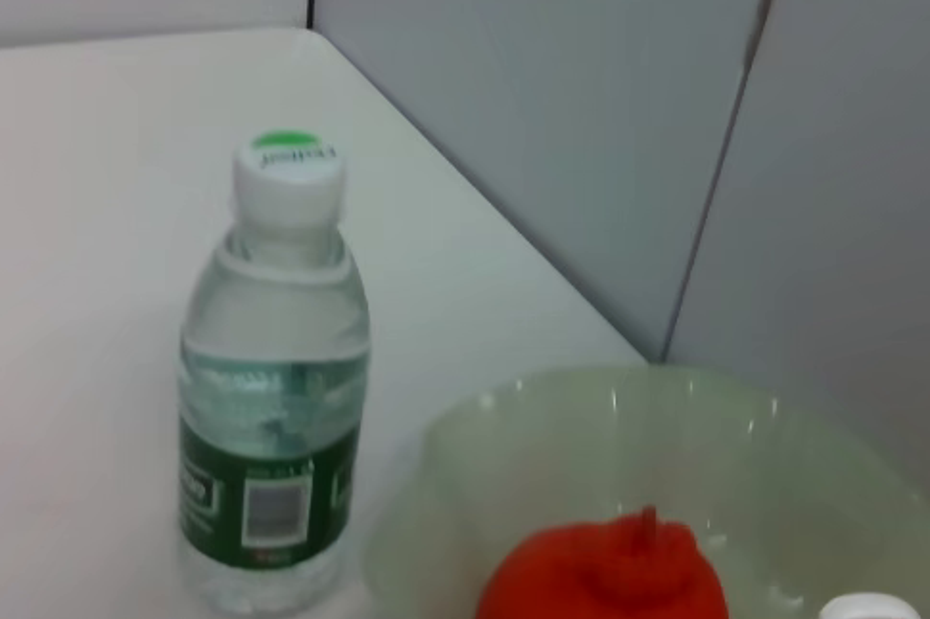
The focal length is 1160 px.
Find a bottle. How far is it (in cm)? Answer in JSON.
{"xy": [275, 342], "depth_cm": 35.4}
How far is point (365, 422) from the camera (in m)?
0.503
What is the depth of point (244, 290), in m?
0.349
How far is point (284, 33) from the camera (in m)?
0.803
